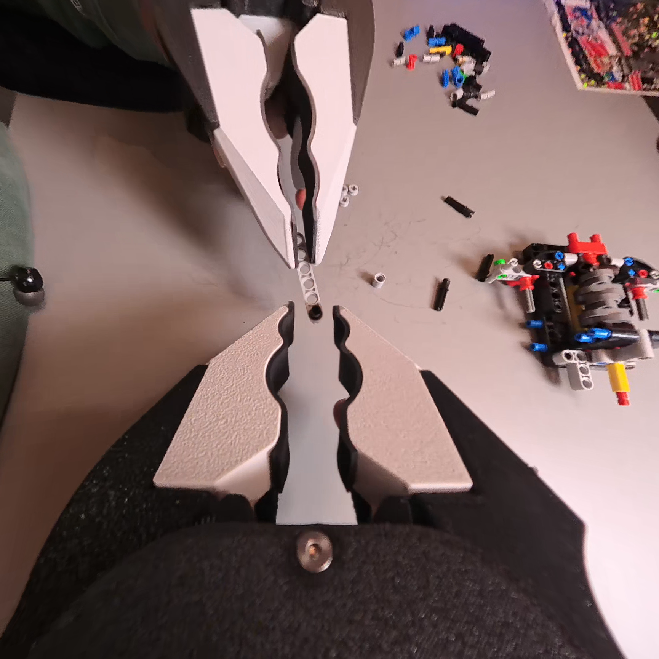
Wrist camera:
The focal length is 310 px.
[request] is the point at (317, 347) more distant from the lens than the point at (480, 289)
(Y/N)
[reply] N
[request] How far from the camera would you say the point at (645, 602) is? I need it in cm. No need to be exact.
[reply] 16
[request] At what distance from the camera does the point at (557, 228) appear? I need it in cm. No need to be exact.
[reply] 25
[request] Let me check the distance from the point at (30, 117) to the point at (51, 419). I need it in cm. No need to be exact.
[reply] 23
